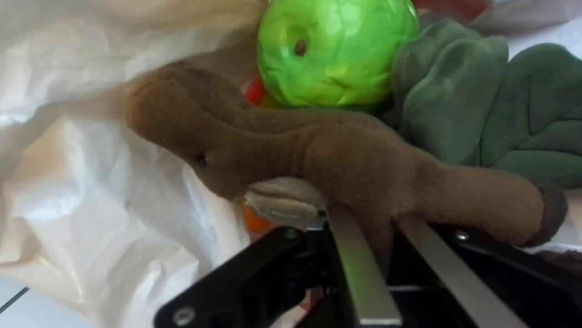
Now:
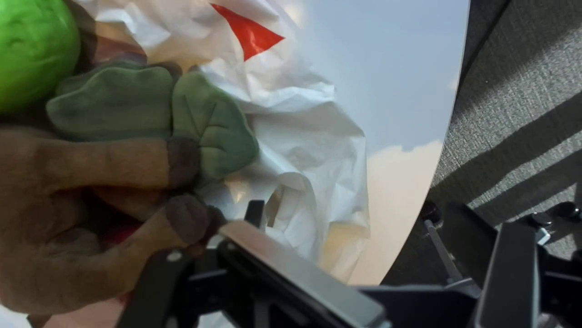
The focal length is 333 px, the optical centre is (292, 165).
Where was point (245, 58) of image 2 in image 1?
out of view
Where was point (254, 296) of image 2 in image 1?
on the gripper
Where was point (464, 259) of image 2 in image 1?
on the gripper
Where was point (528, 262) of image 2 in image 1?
on the gripper
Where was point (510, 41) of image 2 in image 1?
out of view
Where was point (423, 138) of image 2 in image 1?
out of view
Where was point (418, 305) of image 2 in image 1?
on the gripper
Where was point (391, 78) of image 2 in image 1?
out of view
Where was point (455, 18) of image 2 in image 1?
out of view
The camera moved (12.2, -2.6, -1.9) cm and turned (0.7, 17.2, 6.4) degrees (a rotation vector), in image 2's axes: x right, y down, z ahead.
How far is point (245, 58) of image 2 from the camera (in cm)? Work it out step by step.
Match in image 1: out of view, so can't triangulate
Depth ≈ 18.6 cm
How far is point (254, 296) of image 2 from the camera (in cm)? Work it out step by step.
Match in image 1: it moves with the camera, so can't triangulate
Depth ≈ 9.6 cm
